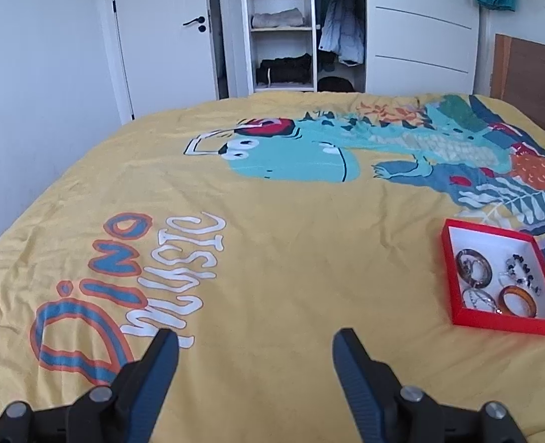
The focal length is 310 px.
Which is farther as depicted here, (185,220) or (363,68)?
(363,68)

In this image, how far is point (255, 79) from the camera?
1765 millimetres

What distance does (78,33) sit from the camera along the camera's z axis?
1.580 m

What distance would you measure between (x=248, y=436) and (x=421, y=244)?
1.342 feet

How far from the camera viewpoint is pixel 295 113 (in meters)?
1.088

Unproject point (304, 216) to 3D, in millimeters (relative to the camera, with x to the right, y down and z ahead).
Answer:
(58, -9, 561)

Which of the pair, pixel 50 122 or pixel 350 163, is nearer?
pixel 350 163

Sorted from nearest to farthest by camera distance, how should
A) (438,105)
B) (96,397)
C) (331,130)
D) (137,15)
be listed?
(96,397) < (331,130) < (438,105) < (137,15)

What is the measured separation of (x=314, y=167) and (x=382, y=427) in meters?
0.692

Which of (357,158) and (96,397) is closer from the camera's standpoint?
(96,397)

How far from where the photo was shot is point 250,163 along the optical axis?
0.753 meters

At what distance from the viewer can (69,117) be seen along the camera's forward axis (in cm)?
165.8

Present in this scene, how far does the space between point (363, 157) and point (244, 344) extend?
596mm

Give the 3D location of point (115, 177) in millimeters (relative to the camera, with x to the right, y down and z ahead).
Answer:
(-417, -125, 746)

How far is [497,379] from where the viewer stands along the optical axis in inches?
10.84

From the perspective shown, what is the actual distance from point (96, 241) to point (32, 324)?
8.34 inches

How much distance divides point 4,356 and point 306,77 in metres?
1.896

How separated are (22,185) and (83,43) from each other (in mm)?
1168

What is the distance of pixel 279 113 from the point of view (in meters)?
1.093

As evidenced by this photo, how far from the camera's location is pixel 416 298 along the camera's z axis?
401mm

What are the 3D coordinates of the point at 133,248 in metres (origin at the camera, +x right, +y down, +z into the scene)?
(-0.242, 0.044, 0.499)

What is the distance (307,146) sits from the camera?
0.838 metres

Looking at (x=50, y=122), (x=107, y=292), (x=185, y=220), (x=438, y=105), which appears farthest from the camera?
(x=50, y=122)
